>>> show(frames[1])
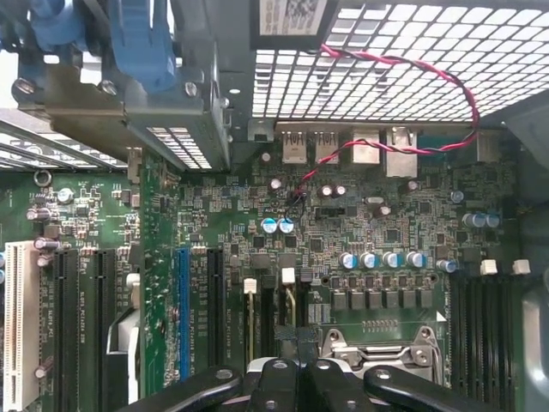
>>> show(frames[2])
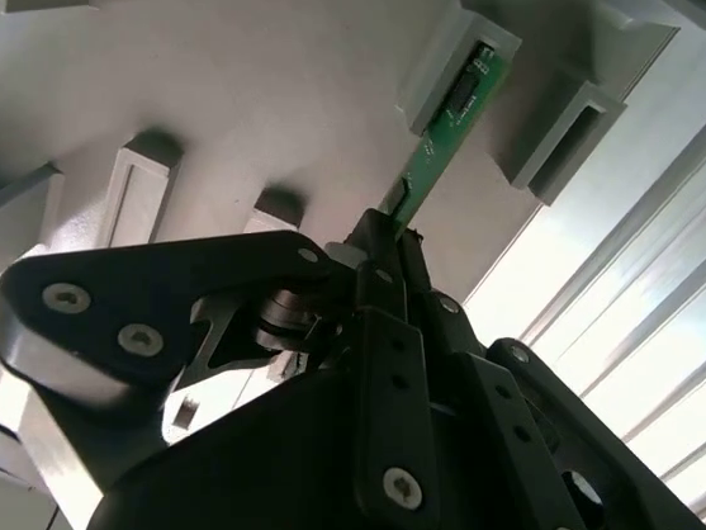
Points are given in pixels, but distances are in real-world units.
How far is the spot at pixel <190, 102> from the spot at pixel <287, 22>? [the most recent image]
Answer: 41mm
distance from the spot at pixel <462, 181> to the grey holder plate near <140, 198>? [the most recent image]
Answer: 113mm
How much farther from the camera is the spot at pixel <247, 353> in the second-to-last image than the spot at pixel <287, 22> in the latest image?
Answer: 39mm
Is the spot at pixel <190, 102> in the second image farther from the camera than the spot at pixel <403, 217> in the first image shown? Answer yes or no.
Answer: no
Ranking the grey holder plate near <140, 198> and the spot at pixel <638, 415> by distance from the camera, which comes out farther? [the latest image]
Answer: the spot at pixel <638, 415>
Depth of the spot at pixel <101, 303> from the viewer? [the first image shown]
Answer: 184mm
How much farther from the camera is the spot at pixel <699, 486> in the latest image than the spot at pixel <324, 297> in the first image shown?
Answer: 65mm
